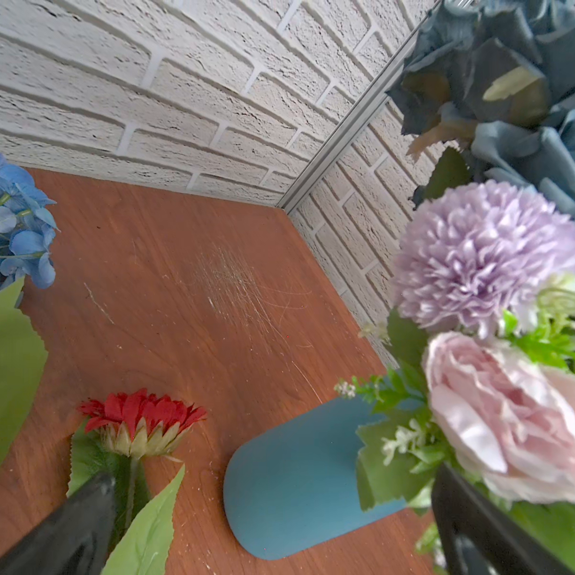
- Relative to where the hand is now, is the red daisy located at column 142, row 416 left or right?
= left
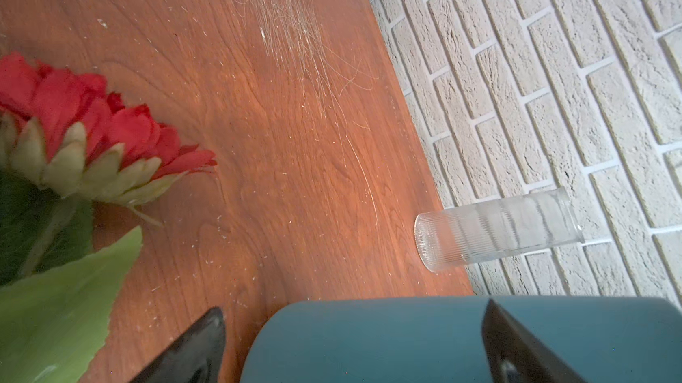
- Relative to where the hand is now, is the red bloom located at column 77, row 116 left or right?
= left
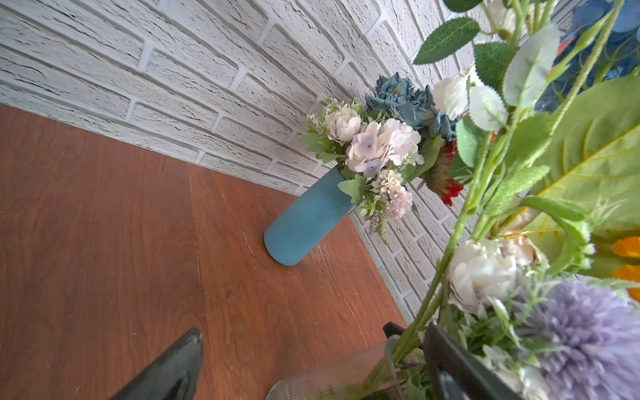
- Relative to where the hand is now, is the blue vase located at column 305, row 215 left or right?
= left
